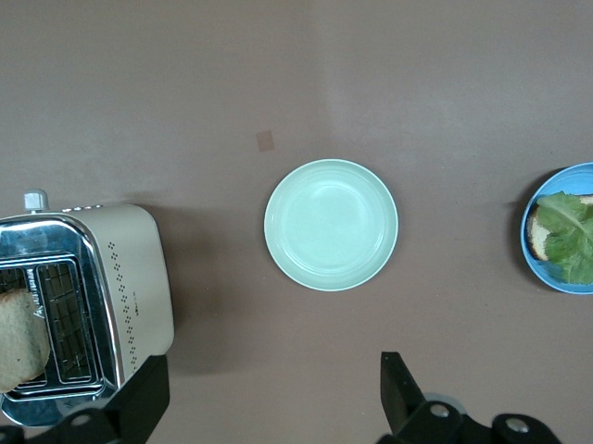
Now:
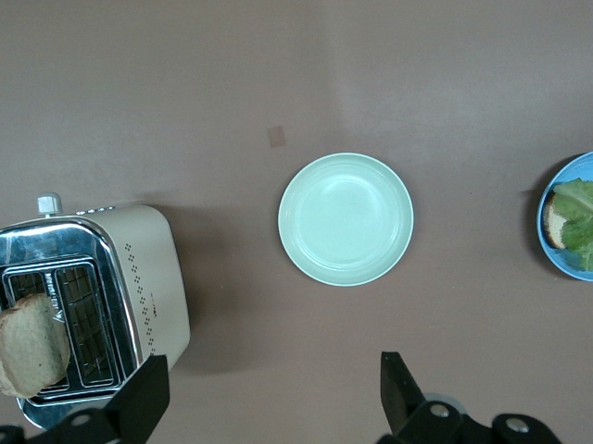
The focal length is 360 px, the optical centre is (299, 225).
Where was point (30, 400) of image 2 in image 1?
[7, 394]
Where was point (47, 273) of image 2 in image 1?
[29, 269]
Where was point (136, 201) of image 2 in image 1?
[125, 200]
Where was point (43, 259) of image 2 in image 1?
[25, 255]
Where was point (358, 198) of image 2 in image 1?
[344, 204]
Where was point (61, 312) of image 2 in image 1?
[42, 307]
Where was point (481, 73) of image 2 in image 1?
[468, 85]
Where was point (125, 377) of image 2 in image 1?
[104, 375]
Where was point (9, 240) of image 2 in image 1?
out of view
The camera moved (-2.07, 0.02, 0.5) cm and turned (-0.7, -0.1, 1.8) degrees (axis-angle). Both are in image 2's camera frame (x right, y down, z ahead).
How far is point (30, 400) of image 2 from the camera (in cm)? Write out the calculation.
In image 1: (7, 394)
Lens distortion: small
With the camera's turn undone = (7, 394) rotated by (0.7, 0.1, -1.8) degrees = (15, 397)
Parallax in x = 15 - 30 = -15 px
Pixels from centre = 15 - 299 = -284 px
Depth = (focal length * move right - pixels from centre * move ahead) / parallax = (360 * (-2.07) - (-284) * 0.5) / (-15) = (-745.2 - (-142)) / (-15) = -603.2 / (-15) = 40.2 cm
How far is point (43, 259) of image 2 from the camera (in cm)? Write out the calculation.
In image 1: (25, 255)
Lens distortion: small
With the camera's turn undone = (25, 255) rotated by (0.7, 0.1, -1.8) degrees = (27, 259)
Parallax in x = 27 - 43 = -16 px
Pixels from centre = 27 - 299 = -272 px
Depth = (focal length * move right - pixels from centre * move ahead) / parallax = (360 * (-2.07) - (-272) * 0.5) / (-16) = (-745.2 - (-136)) / (-16) = -609.2 / (-16) = 38.1 cm
